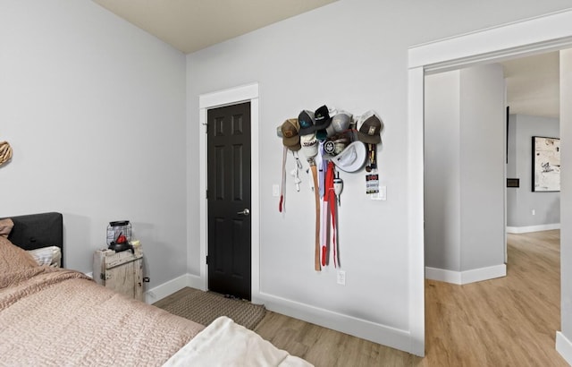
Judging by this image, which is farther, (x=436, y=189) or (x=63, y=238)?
(x=436, y=189)

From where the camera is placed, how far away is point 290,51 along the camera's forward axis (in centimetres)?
233

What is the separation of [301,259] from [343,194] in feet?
2.39

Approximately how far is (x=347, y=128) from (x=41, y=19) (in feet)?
7.92

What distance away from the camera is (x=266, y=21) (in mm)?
2373

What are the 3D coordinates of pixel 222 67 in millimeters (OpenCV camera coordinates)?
(-709, -1283, 2729)

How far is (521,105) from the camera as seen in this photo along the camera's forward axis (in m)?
5.12

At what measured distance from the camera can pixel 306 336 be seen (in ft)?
6.70

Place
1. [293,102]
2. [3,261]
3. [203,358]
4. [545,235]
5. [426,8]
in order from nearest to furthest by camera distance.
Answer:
1. [203,358]
2. [3,261]
3. [426,8]
4. [293,102]
5. [545,235]

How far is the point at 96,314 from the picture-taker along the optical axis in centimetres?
101

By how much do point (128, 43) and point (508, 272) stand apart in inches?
210

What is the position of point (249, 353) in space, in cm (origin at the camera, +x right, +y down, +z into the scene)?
(-12, 55, 79)

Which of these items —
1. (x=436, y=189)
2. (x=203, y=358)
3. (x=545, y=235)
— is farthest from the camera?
(x=545, y=235)

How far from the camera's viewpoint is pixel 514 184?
5582 mm

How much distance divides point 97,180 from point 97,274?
80 centimetres

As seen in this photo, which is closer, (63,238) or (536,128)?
(63,238)

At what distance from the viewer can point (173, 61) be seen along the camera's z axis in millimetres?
2834

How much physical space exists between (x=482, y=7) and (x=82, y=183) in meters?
3.25

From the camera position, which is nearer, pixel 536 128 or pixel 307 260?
pixel 307 260

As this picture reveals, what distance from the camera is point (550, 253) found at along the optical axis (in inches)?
164

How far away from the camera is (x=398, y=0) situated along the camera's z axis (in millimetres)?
1884

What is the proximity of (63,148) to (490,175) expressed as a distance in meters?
4.55

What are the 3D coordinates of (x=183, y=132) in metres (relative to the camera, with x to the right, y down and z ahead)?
(-1.23, -0.62, 2.95)
